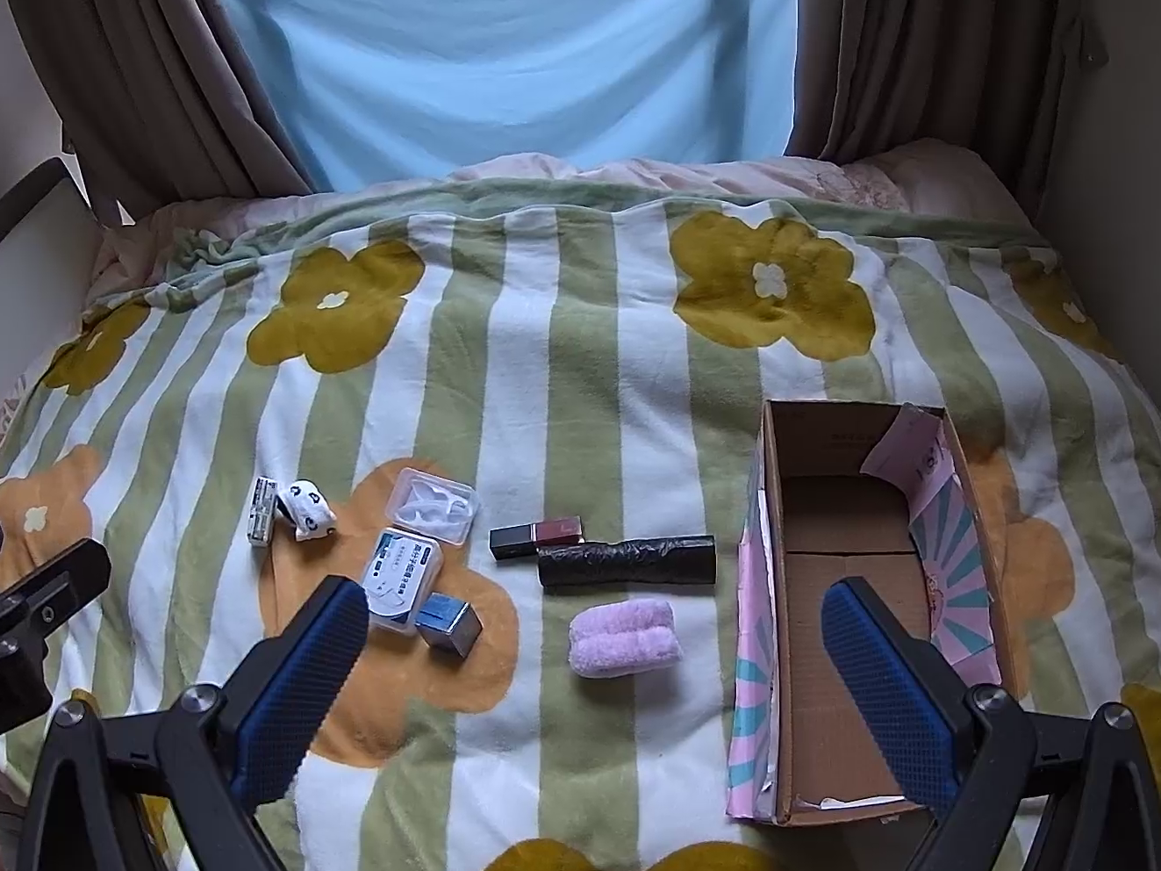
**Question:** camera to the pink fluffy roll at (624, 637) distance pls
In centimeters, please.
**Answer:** ~36.3 centimeters.

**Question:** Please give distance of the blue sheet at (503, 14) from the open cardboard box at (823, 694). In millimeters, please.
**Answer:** ~1032 millimeters.

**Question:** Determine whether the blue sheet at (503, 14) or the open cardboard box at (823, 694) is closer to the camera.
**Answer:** The open cardboard box.

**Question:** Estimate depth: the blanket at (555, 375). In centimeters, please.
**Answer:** ~52.5 centimeters.

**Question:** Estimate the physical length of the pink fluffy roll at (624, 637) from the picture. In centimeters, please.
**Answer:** ~7.7 centimeters.

